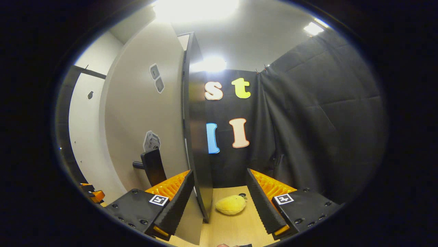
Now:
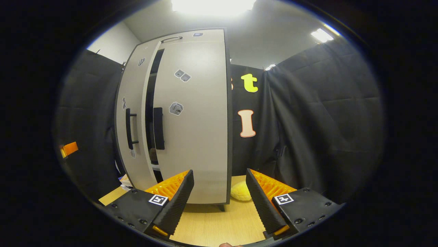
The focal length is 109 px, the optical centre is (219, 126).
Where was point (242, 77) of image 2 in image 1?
[233, 82]
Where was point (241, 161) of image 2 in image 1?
[235, 172]
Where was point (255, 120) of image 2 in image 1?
[249, 129]
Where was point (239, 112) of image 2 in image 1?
[230, 122]
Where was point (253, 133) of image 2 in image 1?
[246, 143]
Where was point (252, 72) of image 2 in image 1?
[243, 76]
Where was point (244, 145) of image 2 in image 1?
[237, 156]
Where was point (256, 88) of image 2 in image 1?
[248, 93]
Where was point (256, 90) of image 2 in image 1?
[248, 95]
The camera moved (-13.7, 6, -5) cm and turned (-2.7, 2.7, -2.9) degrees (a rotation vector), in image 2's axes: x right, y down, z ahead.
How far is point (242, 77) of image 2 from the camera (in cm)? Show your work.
Match in image 1: (233, 82)
Lens distortion: too large to triangulate
Estimated depth ≈ 111.2 cm
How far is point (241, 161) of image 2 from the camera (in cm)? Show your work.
Match in image 1: (235, 172)
Lens distortion: too large to triangulate
Estimated depth ≈ 102.2 cm
